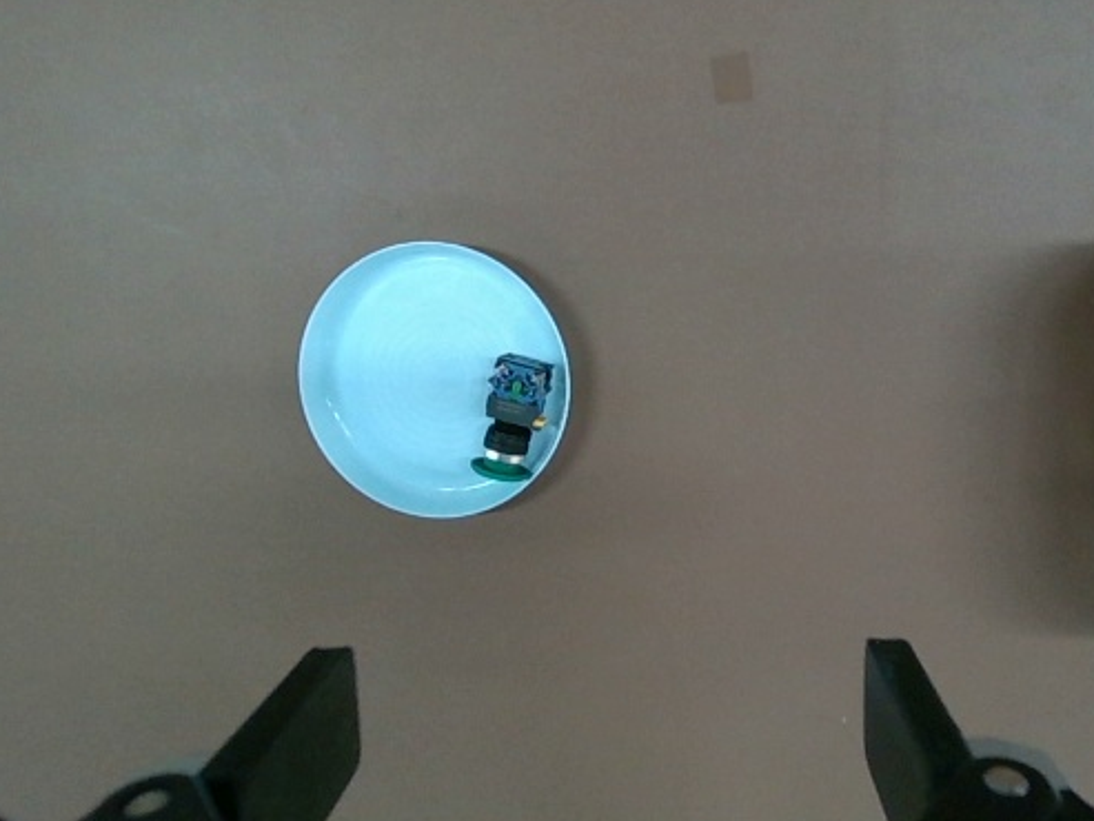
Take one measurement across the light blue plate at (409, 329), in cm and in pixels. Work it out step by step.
Real size ≈ 18.2 cm
Opposite edges: (434, 242), (434, 515)
Size in pixels = 515 - 242 = 273 px
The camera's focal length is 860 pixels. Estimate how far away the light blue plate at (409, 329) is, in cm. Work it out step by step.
Distance from the camera = focal length × real size / size in pixels = 860 × 18.2 / 273 = 57.3 cm
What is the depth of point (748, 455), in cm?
56.5
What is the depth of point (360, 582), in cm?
60.5
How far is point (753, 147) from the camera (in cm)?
54.1
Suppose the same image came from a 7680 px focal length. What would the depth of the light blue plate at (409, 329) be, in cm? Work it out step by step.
Distance from the camera = focal length × real size / size in pixels = 7680 × 18.2 / 273 = 512.0 cm
